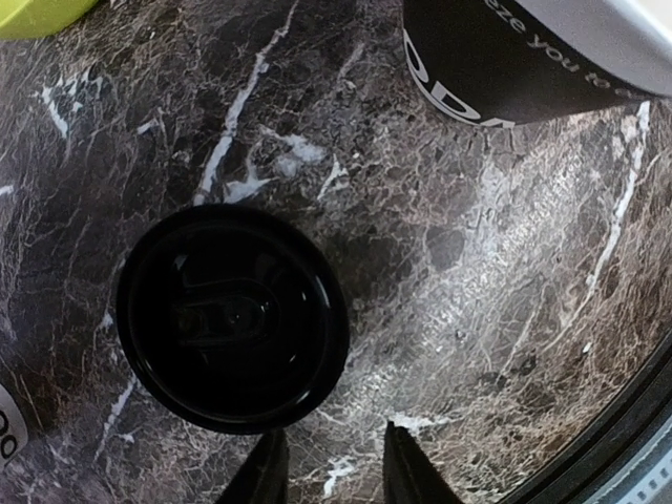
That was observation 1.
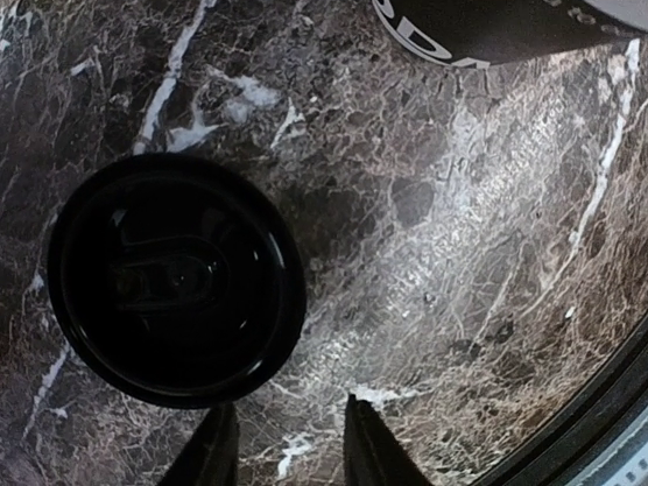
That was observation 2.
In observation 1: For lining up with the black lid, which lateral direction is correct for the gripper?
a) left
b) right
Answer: a
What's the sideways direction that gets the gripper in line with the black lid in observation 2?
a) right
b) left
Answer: b
